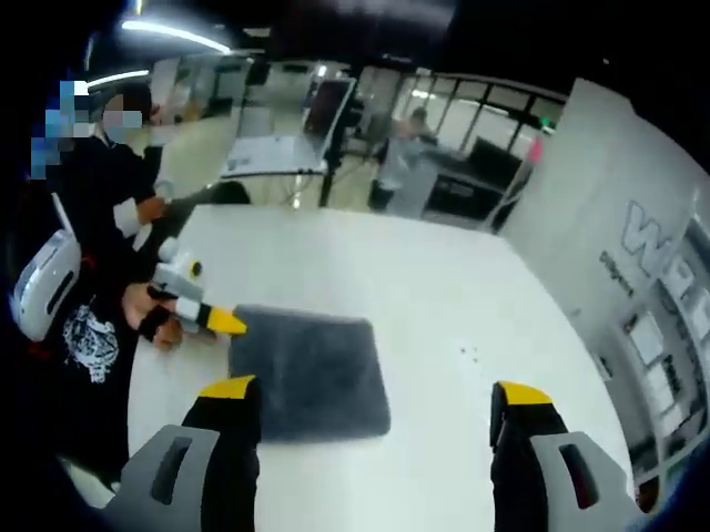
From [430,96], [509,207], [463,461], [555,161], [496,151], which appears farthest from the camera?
[430,96]

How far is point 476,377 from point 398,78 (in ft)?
19.964

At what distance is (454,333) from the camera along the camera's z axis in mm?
454

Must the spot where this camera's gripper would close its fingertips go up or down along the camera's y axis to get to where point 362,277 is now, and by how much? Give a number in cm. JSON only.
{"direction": "up", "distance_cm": 5.4}

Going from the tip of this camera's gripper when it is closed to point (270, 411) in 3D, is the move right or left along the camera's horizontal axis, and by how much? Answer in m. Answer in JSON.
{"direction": "left", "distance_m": 0.124}

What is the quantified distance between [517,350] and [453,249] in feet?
1.210

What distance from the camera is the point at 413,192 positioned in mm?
2296

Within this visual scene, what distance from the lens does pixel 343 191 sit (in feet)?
8.362

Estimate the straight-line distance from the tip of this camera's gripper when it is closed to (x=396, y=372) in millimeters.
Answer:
249

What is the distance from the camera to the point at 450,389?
13.98 inches

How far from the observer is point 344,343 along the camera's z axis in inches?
11.47

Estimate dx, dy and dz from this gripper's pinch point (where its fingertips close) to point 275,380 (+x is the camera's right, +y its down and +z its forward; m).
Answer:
(-0.121, 0.064, 0.109)

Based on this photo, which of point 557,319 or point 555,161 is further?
point 555,161

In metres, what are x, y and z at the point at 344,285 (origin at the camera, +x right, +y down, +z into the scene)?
(-0.052, 0.017, 0.462)

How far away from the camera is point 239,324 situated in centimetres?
24.7

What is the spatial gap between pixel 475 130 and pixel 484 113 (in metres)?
0.389

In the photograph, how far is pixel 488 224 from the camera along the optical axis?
251.8 centimetres

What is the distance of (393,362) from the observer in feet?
1.203

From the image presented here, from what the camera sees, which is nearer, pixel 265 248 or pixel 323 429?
pixel 323 429

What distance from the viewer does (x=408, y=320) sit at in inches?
17.49

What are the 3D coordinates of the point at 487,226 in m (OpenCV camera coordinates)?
(1.397, -0.604, 2.543)

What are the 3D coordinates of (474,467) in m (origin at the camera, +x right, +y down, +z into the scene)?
(0.162, 0.300, 0.253)

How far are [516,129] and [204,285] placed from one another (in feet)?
13.606

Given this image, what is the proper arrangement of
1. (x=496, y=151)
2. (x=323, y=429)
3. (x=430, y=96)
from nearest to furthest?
1. (x=323, y=429)
2. (x=496, y=151)
3. (x=430, y=96)

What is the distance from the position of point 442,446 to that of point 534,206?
269.1cm

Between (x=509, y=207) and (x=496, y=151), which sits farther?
(x=496, y=151)

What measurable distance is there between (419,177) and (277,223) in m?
1.975
